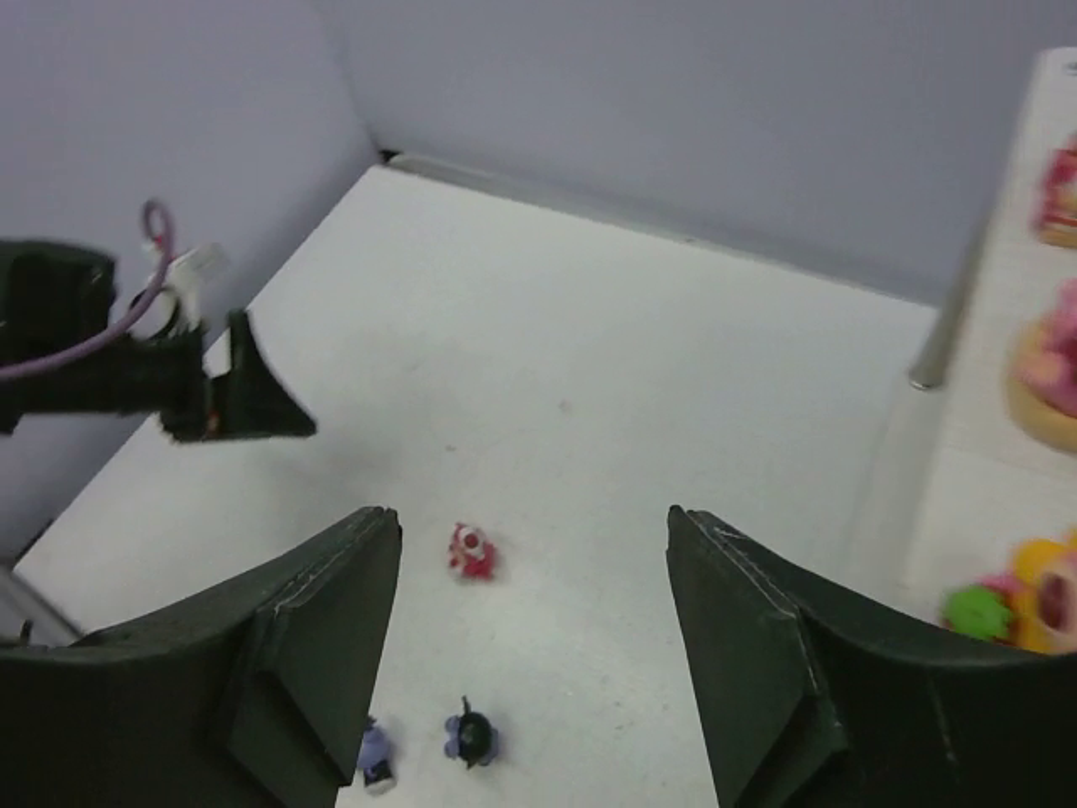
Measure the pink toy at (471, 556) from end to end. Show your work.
True size ≈ 4.7 cm
Opposite edges: (470, 578), (474, 528)
Size in pixels = √((474 - 470)² + (578 - 528)²) = 50 px
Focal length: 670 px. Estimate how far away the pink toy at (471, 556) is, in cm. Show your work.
Depth = focal length × true size / size in pixels = 670 × 4.7 / 50 = 63.0 cm
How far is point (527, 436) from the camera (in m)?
0.69
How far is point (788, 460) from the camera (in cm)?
62.1
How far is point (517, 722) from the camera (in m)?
0.55
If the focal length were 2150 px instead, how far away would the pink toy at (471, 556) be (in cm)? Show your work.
Depth = focal length × true size / size in pixels = 2150 × 4.7 / 50 = 202.1 cm
